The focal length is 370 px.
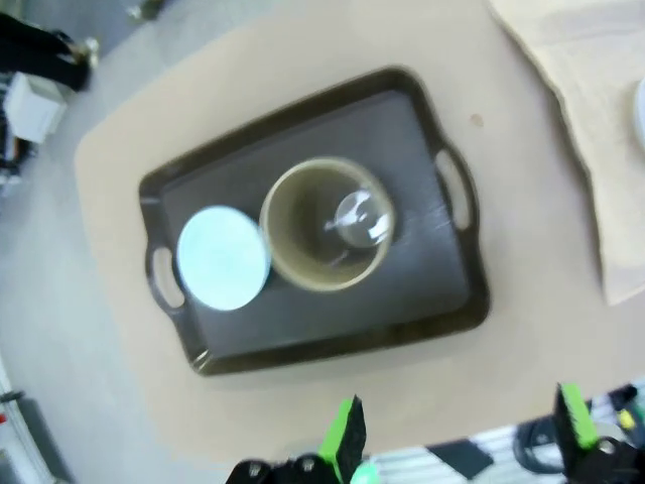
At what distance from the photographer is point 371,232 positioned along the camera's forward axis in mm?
404

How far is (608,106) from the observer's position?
0.294 meters

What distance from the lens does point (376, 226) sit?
402 millimetres

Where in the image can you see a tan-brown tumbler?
(325, 223)

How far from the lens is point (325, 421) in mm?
456

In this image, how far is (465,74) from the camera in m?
0.367

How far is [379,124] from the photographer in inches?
15.05

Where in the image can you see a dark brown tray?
(423, 292)

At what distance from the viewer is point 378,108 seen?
0.378 metres

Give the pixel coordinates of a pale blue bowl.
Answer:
(223, 258)
